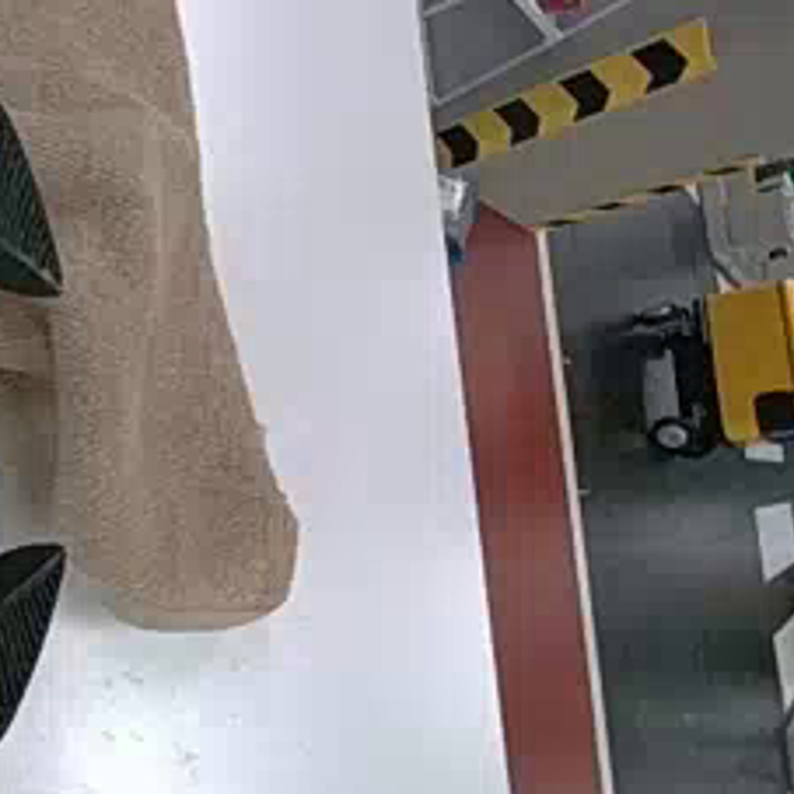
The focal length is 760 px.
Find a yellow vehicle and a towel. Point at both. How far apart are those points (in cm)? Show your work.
Yellow vehicle: pixel (736, 386), depth ≈ 350.2 cm
Towel: pixel (120, 424), depth ≈ 25.6 cm
Difference in the image plane ≈ 192.9 cm
Depth difference = 350.2 - 25.6 = 324.6 cm
Total distance = √(difference in the image plane² + depth difference²) = √(192.9² + 324.6²) = 377.6 cm
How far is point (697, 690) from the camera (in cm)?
385.3
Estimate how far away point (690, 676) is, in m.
3.777
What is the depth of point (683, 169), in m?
2.386
